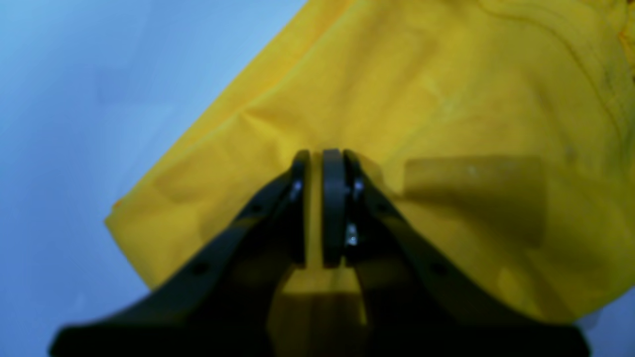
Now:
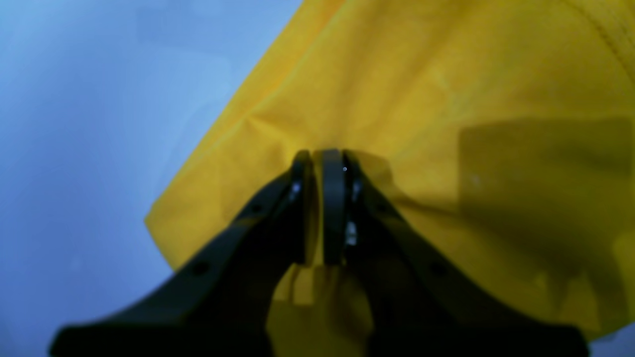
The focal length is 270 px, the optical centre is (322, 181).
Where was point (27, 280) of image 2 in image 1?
out of view
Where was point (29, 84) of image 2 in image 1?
out of view
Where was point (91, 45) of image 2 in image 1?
out of view
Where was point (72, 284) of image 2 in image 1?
out of view
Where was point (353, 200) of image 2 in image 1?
on the gripper
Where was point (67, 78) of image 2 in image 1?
out of view
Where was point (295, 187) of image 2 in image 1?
on the gripper
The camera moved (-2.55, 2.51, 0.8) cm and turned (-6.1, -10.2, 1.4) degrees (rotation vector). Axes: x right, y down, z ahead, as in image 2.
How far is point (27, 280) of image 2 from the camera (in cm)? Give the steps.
In image 1: out of view, so can't triangulate
Depth by eye ≈ 16.1 cm
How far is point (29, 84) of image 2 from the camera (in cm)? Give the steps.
In image 1: out of view, so can't triangulate
Depth by eye ≈ 14.7 cm
